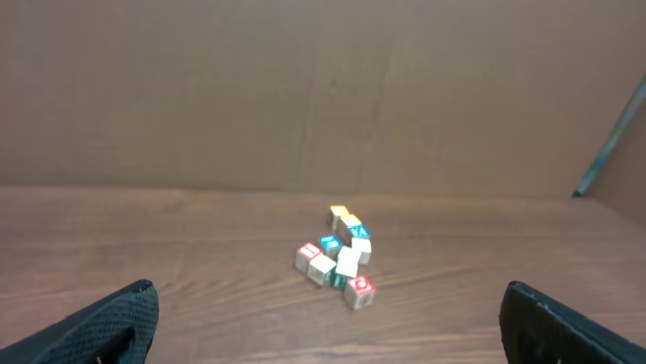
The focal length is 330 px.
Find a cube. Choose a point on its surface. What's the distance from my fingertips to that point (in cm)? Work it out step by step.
Where the fingertips would meet: pixel (321, 299), depth ~ 9.5 cm
Cube: pixel (359, 292), depth ~ 43.3 cm
Forward = object depth - fingertip depth = 43.3 - 9.5 = 33.8 cm
Right of the fingertips ~ 4.8 cm
Down from the fingertips ~ 11.1 cm
Straight-line distance = sqrt(forward**2 + right**2 + down**2) = sqrt(33.8**2 + 4.8**2 + 11.1**2) = 35.9 cm
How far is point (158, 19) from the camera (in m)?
0.518
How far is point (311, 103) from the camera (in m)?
0.636
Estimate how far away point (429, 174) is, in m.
0.776
